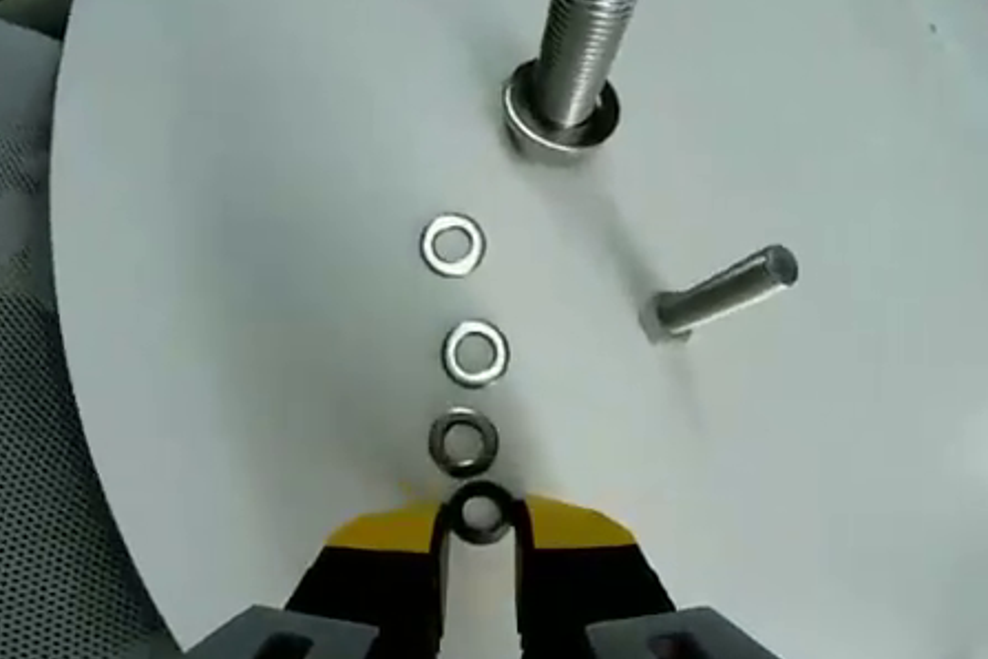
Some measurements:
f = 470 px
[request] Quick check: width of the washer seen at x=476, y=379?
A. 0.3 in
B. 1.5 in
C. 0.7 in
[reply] C
